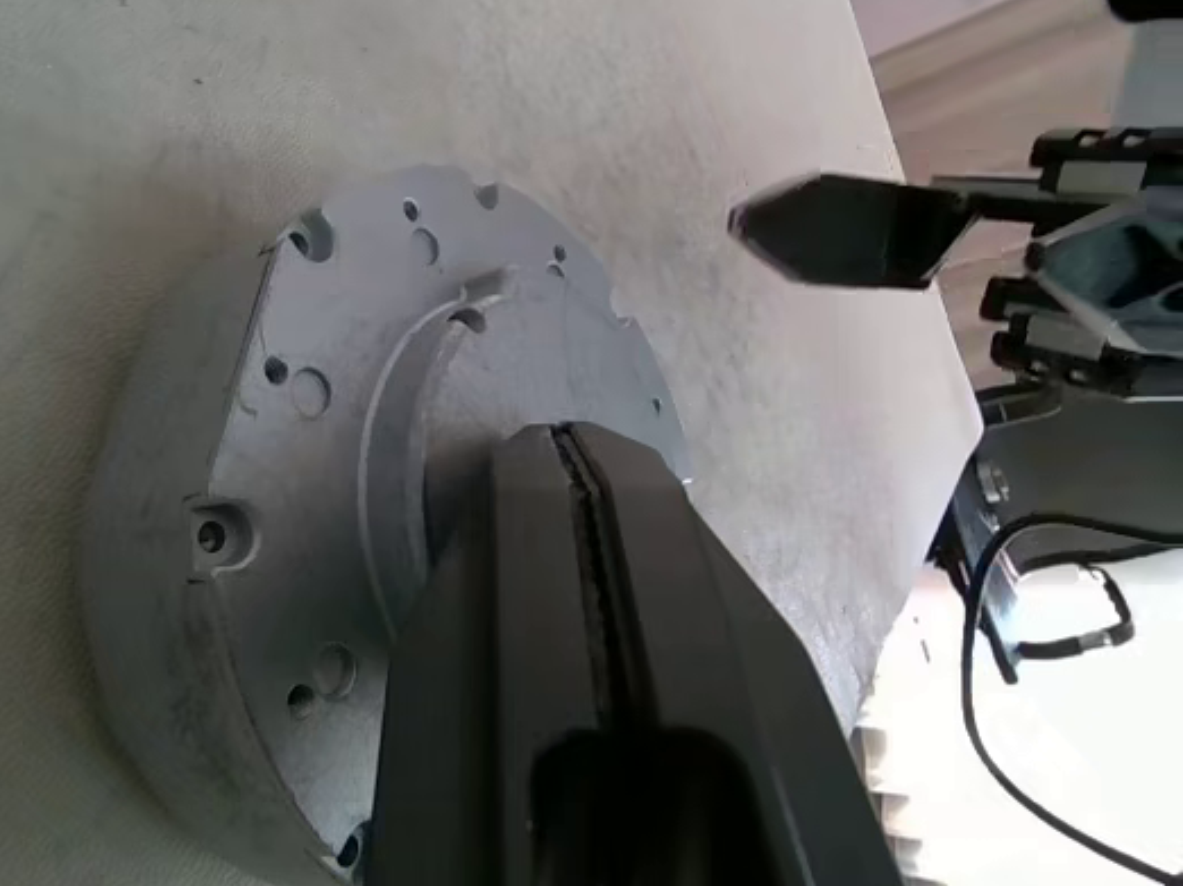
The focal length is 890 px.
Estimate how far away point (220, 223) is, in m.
0.140
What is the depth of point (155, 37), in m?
0.136
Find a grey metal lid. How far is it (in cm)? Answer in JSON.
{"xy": [413, 311], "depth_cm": 11.4}
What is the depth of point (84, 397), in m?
0.115
